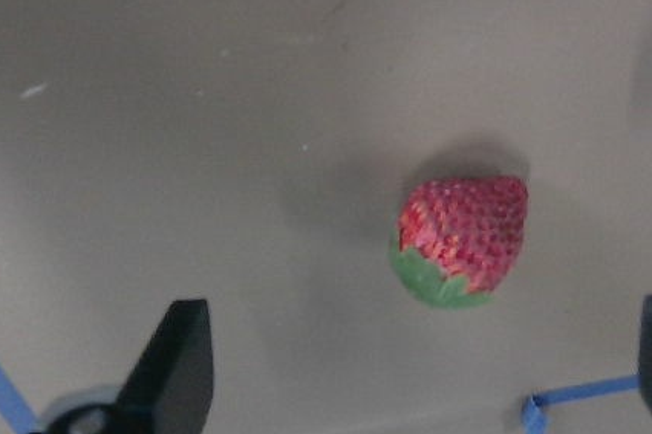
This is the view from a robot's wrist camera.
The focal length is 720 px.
in-hand camera vertical offset from the gripper's centerline to the strawberry at x=456, y=245:
Up by 1 centimetre.
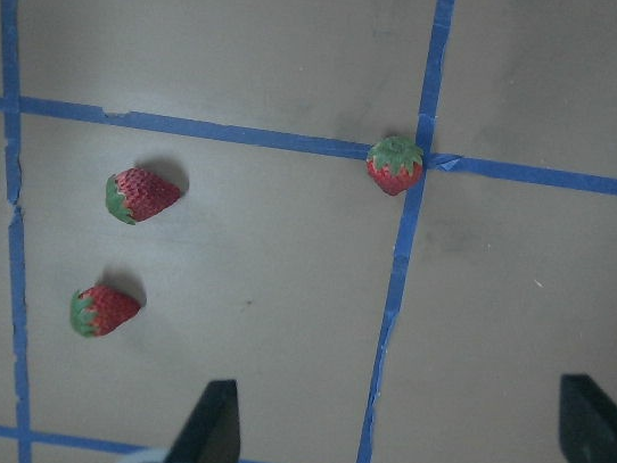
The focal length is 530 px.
in-hand camera vertical offset from the gripper's centerline to the strawberry at x=395, y=157:
Up by 7 centimetres.
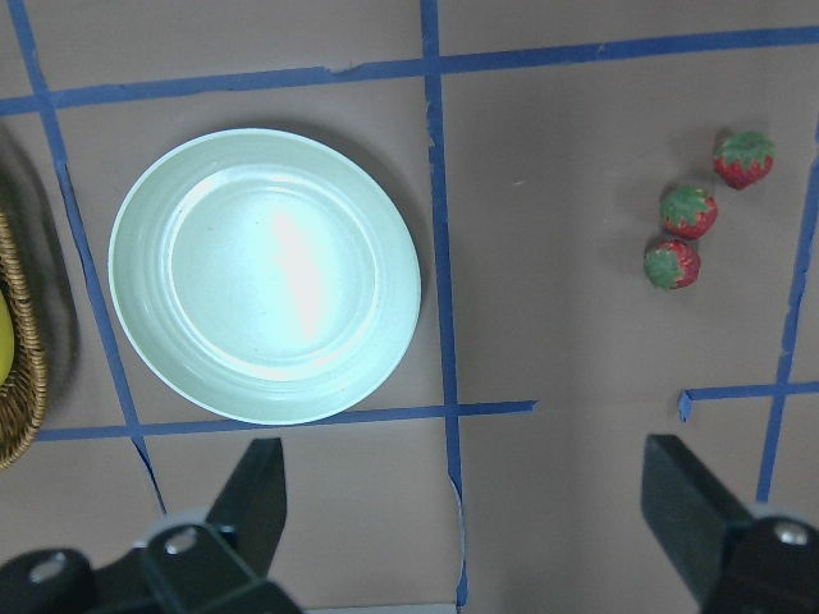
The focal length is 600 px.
in-hand camera vertical offset from the gripper's centerline to the strawberry at x=744, y=159:
Up by 8 centimetres.
